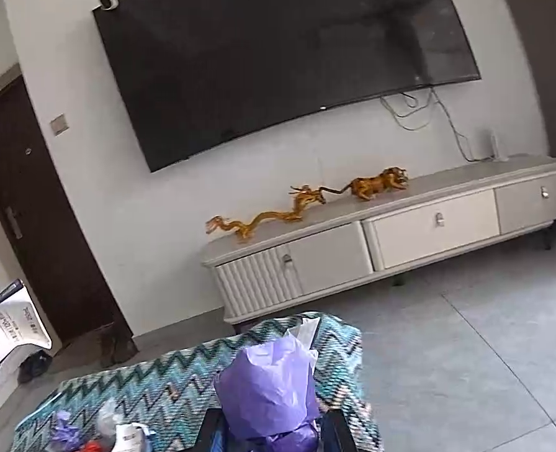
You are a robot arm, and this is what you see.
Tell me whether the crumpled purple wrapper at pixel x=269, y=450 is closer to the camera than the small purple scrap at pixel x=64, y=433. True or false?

true

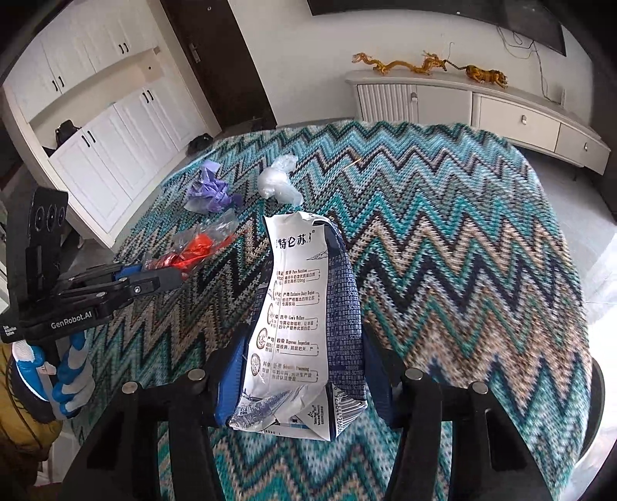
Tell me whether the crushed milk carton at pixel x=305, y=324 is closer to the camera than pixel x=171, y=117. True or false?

true

